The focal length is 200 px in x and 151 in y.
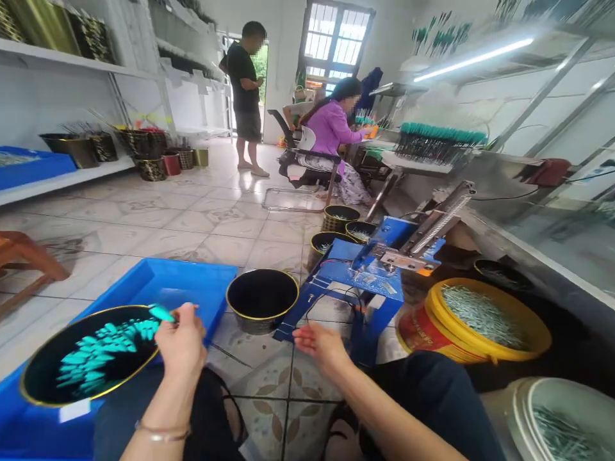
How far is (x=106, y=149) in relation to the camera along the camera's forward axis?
1615 millimetres

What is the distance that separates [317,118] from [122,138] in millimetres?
1769

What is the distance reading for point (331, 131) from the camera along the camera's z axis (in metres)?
1.409

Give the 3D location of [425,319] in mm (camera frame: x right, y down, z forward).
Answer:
(413, 411, 726)

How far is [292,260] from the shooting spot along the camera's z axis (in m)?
1.199

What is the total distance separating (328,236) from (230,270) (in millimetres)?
536

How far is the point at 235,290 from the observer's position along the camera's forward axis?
3.797ft

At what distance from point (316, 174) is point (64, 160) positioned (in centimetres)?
181.4

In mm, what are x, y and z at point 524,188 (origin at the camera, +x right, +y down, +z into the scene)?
(856, -222, 821)

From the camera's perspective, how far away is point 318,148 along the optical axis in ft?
4.786

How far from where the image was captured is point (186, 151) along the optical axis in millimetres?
2176

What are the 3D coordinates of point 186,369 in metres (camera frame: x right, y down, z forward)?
(-0.158, 0.240, 0.265)

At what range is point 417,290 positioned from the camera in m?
1.174

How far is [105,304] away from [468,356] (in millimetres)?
1224

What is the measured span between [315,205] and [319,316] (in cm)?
147.5

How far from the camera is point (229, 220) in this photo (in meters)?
1.516

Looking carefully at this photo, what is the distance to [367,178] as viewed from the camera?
7.353 ft

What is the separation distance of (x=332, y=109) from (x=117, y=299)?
67.81 inches
